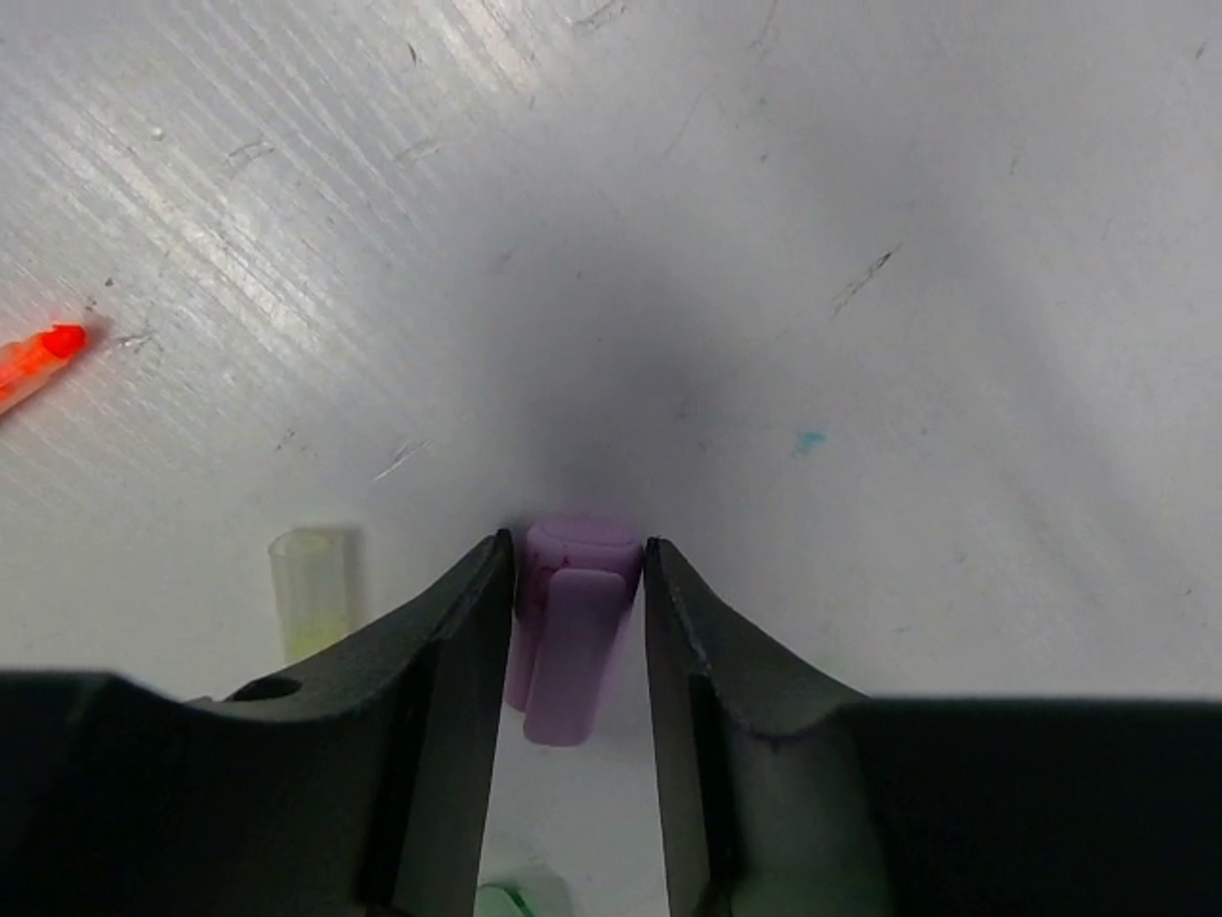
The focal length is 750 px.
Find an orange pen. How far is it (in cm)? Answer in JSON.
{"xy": [35, 358], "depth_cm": 12.4}
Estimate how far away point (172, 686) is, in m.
0.155
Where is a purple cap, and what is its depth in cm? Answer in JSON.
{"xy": [583, 562], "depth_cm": 14.1}
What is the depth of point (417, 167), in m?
0.125
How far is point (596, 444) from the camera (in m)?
0.146
